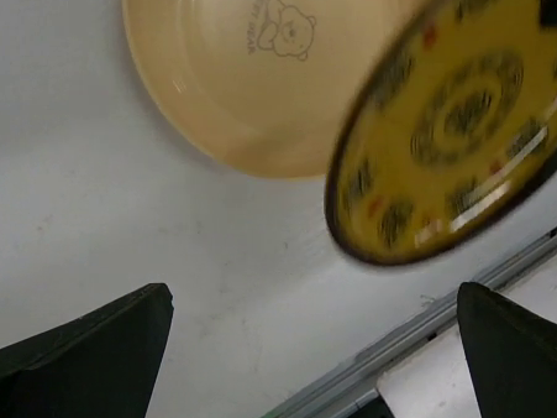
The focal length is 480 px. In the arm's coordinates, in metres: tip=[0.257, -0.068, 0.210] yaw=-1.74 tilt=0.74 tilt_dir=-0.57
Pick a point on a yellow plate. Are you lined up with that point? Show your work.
Yellow plate: pixel (258, 35)
Spot straight below the gripper: (224, 204)
Offset right in the picture: about 0.026 m
Offset up in the picture: about 0.110 m
Picture right, in the arm's axes = (cos(yaw), sin(yaw)) = (cos(-1.74), sin(-1.74)) = (-0.168, -0.986)
Picture up, in the arm's axes = (-sin(yaw), cos(yaw)) = (0.986, -0.168)
Move = offset right * picture right + offset up * picture up = 0.026 * (-0.168, -0.986) + 0.110 * (0.986, -0.168) = (0.104, -0.044) m
Goal = tip + move = (0.257, -0.068) + (0.104, -0.044) = (0.361, -0.112) m
Distance to move = sqrt(0.104^2 + (-0.044)^2) = 0.113 m
Lined up (within 0.02 m)? 0.113 >= 0.02, so no
